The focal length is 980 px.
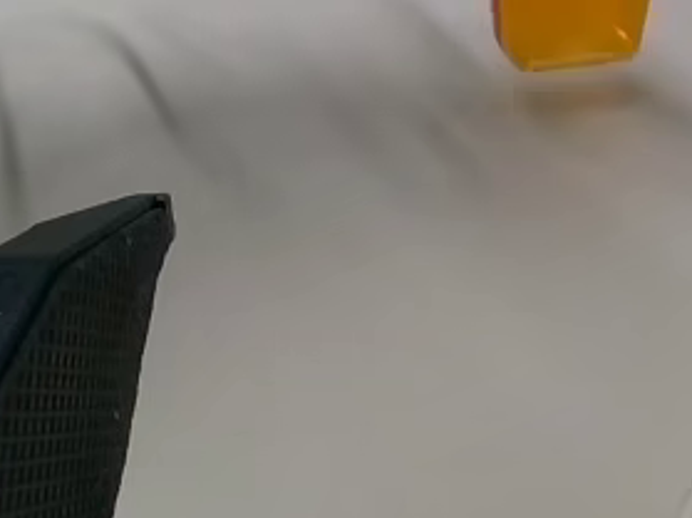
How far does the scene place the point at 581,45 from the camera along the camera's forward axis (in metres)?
0.361

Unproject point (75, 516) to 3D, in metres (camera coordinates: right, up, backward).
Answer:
(-0.021, -0.019, -0.079)

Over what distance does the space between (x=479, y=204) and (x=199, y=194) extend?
0.322ft

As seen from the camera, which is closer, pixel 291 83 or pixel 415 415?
pixel 415 415

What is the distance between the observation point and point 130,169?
14.06 inches

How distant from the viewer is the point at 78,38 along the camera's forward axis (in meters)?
0.421

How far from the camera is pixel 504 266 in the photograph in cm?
31.8

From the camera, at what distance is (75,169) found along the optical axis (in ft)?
1.174

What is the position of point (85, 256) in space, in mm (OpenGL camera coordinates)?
(-21, 0, -82)

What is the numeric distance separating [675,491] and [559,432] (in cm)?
3.3

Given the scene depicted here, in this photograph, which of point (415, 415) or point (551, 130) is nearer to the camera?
point (415, 415)

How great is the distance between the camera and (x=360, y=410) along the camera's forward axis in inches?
10.96

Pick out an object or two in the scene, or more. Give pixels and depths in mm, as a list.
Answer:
- drink [574,6]: 346 mm

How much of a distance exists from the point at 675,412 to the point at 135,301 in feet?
0.709

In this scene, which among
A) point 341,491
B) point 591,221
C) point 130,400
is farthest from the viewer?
point 591,221

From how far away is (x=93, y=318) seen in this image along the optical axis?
0.273ft

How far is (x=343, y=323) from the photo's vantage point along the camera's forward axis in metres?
0.302

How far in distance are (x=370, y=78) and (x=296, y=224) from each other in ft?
0.306
